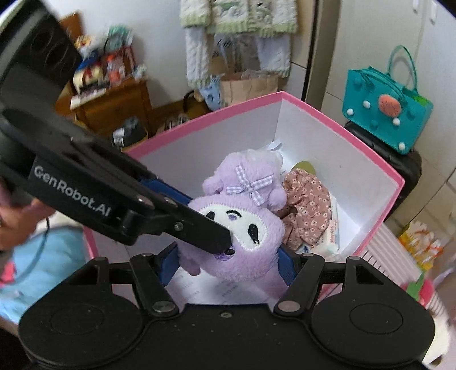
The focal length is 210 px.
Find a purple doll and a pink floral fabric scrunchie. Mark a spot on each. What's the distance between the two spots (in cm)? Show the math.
Purple doll: at (244, 189), depth ≈ 14.4 cm
Pink floral fabric scrunchie: at (306, 213), depth ≈ 22.2 cm
Difference in the image plane ≈ 8.0 cm
Depth difference = 22.2 - 14.4 = 7.8 cm
Total distance = √(difference in the image plane² + depth difference²) = √(8.0² + 7.8²) = 11.2 cm
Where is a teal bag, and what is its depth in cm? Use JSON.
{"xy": [395, 113], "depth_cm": 46.7}
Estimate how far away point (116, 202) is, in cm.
7.0
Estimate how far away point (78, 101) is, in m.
0.854
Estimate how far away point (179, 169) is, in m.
0.256
